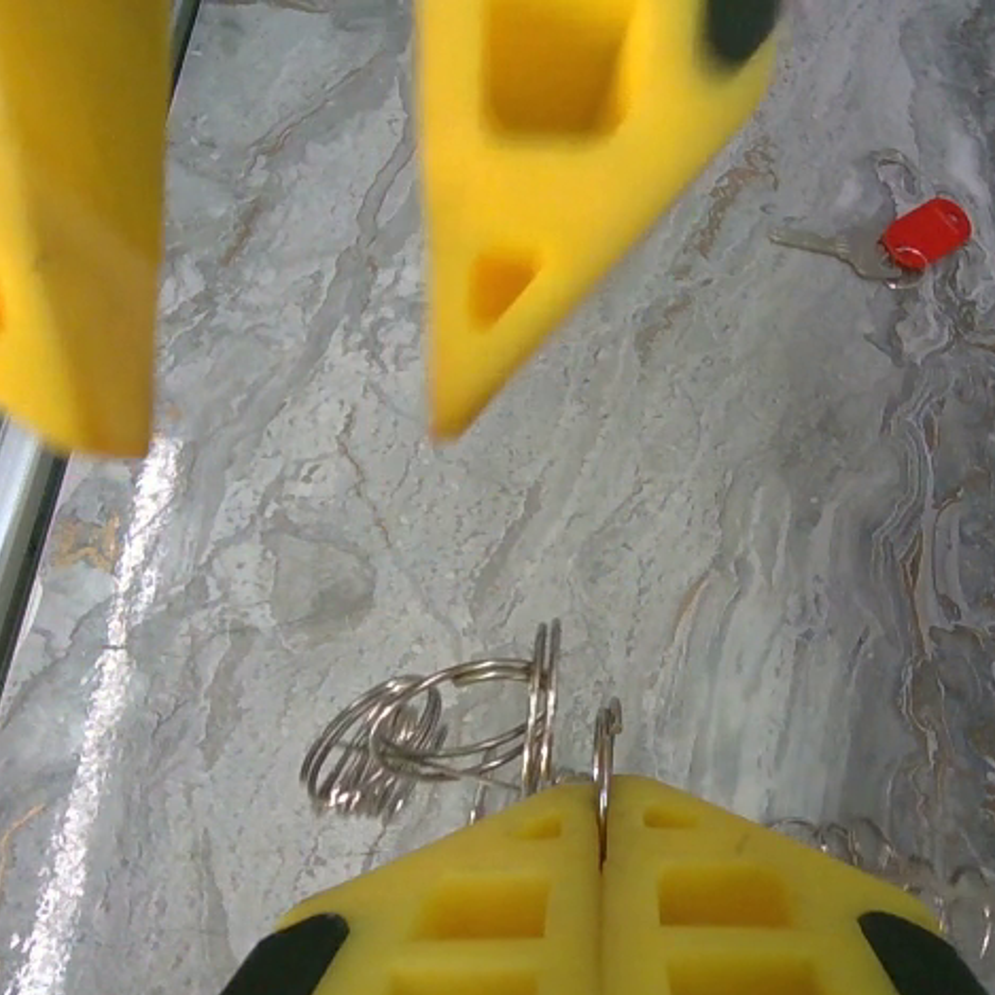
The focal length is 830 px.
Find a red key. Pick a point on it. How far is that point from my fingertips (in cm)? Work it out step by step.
Where the fingertips would meet: pixel (602, 823), depth ≈ 9.3 cm
Red key: pixel (932, 232), depth ≈ 32.5 cm
Ahead = object depth − fingertip depth = 32.5 − 9.3 = 23.2 cm
Right of the fingertips ≈ 13.3 cm
Down from the fingertips ≈ -14.5 cm
Total distance = √(ahead² + right² + down²) = √(23.2² + 13.3² + (-14.5)²) = 30.4 cm
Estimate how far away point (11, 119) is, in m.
0.054
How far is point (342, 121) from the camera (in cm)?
29.2
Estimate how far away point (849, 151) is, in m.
0.341
